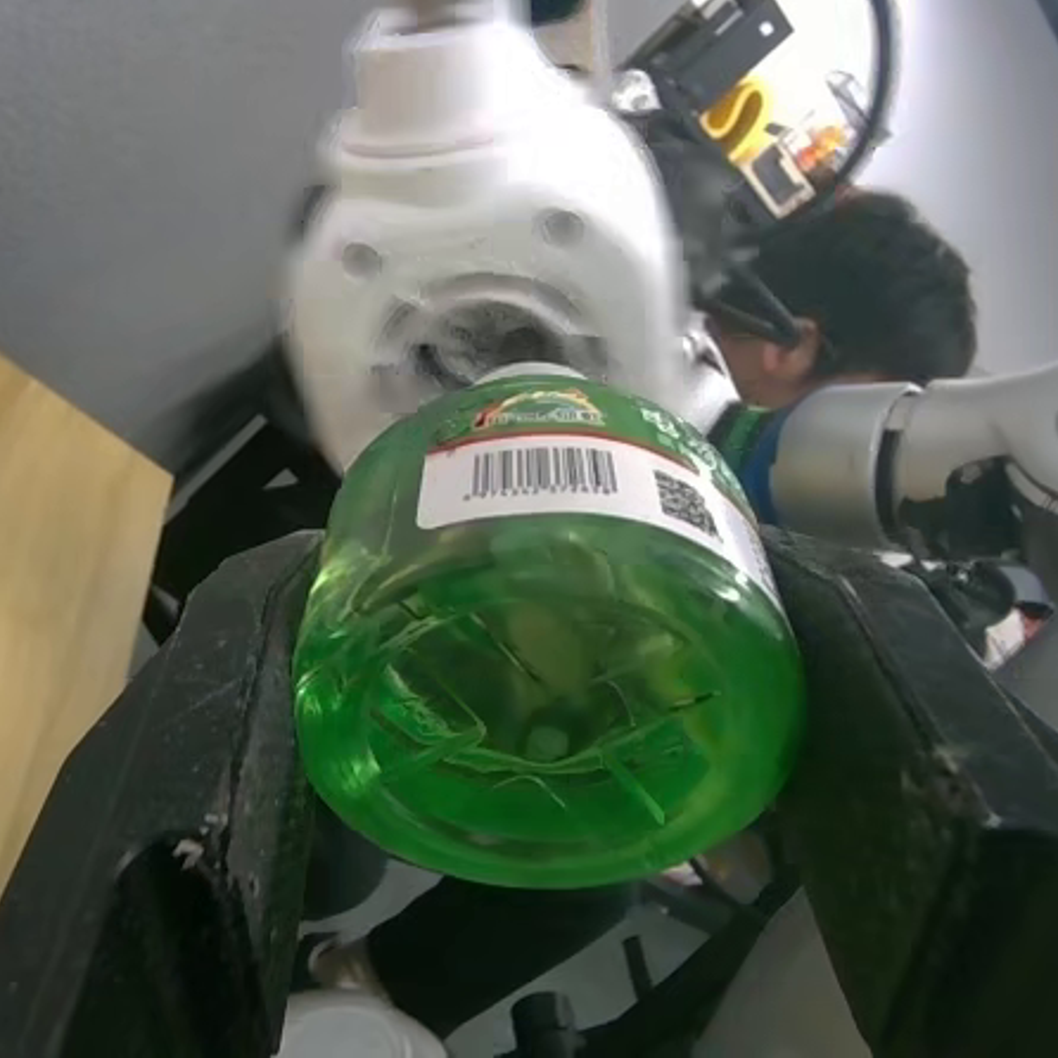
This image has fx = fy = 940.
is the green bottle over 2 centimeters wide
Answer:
yes
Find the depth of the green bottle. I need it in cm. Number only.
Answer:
7.6
